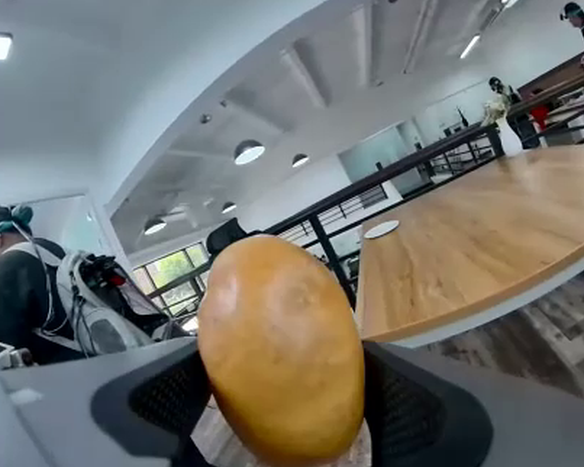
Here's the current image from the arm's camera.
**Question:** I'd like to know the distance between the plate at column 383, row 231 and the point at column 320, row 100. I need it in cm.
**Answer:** Roughly 596.3 cm.

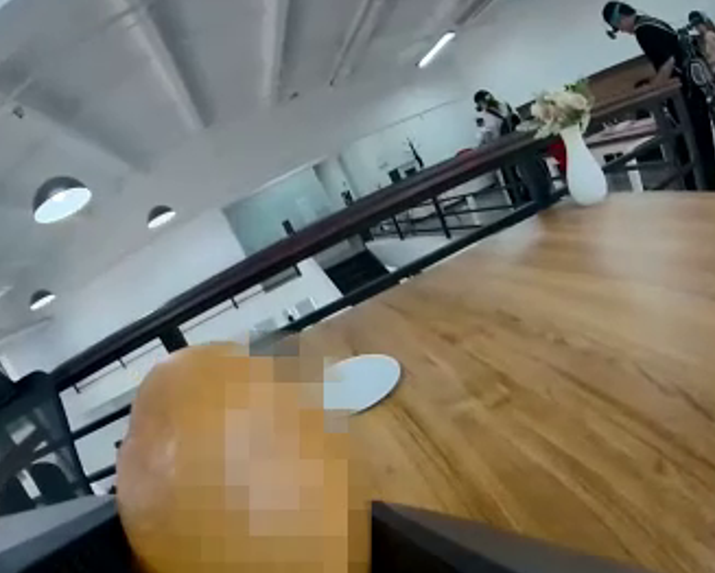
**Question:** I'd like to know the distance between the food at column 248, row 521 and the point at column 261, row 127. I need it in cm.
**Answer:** Roughly 644.9 cm.

